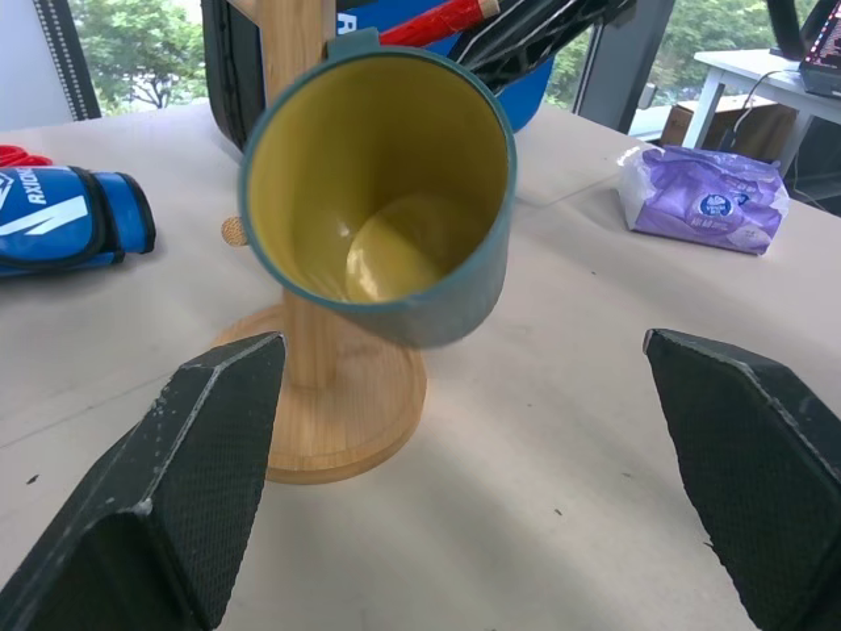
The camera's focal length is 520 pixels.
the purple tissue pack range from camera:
16.6 inches
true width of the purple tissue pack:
3.1 inches
